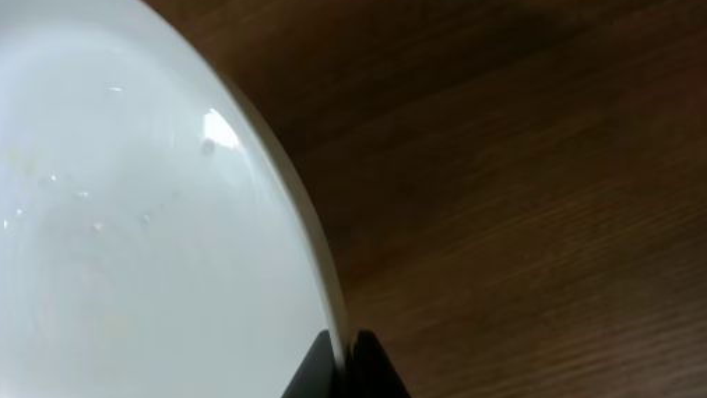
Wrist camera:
Would you say the point at (x=274, y=253) lies more than 20 cm from where the camera is?
[a] Yes
[b] No
[b]
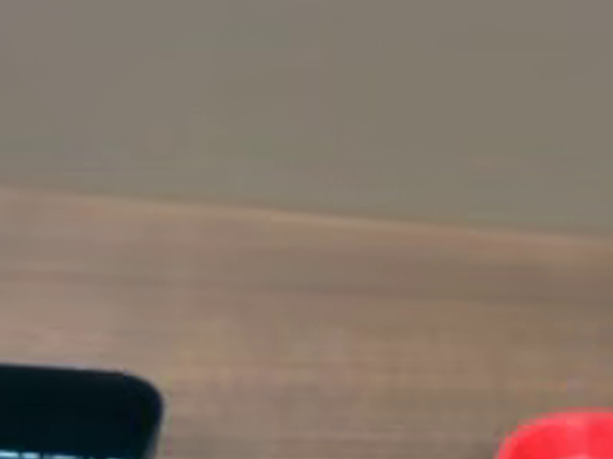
Would you say the point at (x=596, y=251) lies more than 30 cm from where the camera is?
[a] Yes
[b] No
[a]
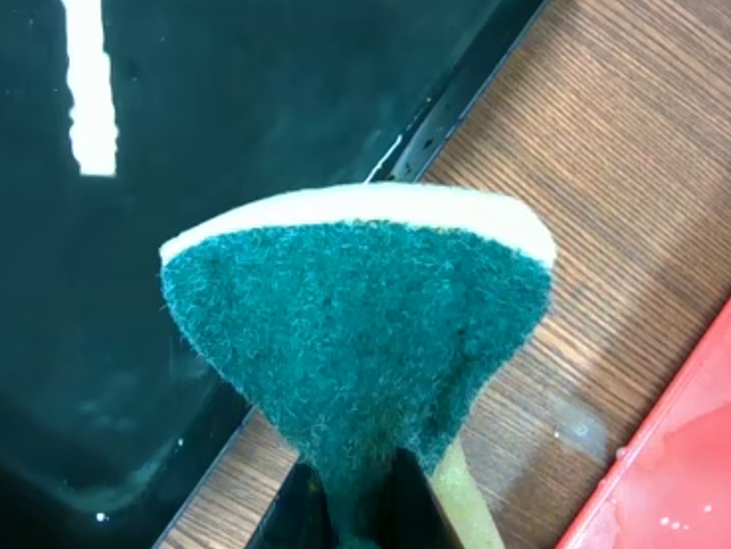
Would you say the point at (x=294, y=510) lies more than 10 cm from where the camera is?
[a] No
[b] Yes
[a]
